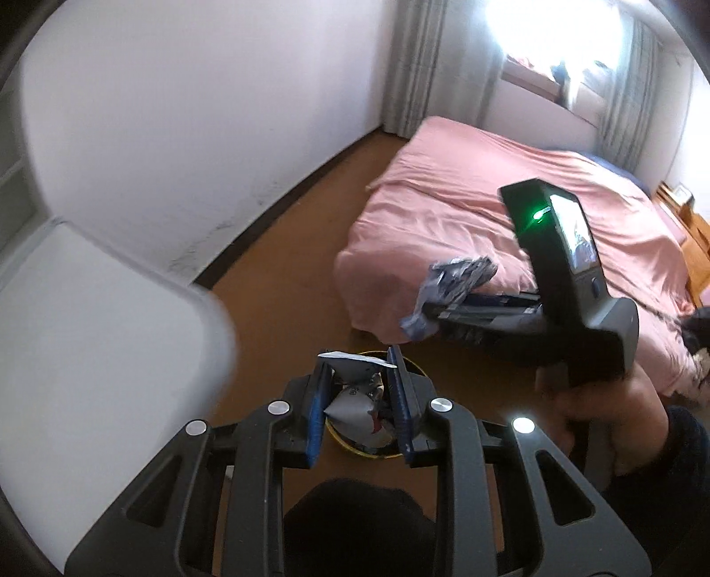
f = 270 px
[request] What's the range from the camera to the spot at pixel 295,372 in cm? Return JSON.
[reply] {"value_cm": 78.1}
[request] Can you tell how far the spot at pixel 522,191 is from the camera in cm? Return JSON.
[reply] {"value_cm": 12.2}
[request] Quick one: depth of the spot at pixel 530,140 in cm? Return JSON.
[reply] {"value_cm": 198.5}
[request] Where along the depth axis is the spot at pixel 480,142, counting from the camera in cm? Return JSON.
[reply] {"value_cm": 141.0}
